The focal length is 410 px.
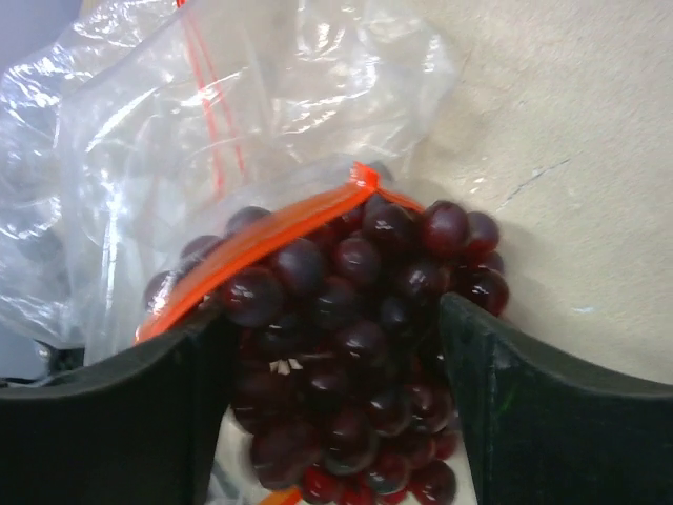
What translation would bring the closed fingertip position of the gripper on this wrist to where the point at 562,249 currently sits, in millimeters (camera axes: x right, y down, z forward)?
(95, -19, 27)

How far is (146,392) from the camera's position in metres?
0.079

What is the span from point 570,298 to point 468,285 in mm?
58

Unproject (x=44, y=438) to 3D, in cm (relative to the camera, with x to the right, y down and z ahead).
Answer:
(-4.0, 2.4, 5.4)

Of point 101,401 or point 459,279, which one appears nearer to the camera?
point 101,401

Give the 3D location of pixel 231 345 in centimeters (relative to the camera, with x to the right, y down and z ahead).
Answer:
(-3.7, 2.9, 13.5)

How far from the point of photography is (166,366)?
88mm

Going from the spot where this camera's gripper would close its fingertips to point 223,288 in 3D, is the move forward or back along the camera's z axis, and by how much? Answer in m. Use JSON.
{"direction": "back", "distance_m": 0.031}

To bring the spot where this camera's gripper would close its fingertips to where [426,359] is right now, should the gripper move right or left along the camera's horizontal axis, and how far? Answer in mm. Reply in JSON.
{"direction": "right", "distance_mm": 31}

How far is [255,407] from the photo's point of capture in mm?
125

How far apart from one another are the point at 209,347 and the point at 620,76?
18.4cm

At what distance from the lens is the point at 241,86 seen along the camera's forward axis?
0.269m

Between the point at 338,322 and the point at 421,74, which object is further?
the point at 421,74

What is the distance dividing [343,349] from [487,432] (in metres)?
0.048

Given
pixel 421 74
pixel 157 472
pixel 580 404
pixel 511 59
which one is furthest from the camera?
pixel 421 74

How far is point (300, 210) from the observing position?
0.453ft

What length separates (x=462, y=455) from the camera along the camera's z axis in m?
0.201

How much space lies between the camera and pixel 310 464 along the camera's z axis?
0.129m

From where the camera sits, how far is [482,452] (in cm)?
10.7

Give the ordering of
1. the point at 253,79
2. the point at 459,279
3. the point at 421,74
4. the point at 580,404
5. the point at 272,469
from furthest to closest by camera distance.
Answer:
the point at 253,79, the point at 421,74, the point at 459,279, the point at 272,469, the point at 580,404

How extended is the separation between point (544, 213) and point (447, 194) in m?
0.046

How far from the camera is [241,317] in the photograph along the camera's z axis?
119 millimetres

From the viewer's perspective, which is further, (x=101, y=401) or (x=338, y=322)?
(x=338, y=322)

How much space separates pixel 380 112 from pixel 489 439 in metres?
0.175

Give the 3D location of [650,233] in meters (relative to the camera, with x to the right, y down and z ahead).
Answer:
(0.119, -0.010, 0.159)

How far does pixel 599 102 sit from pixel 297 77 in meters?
0.164

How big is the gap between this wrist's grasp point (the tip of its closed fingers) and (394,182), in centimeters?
9.4
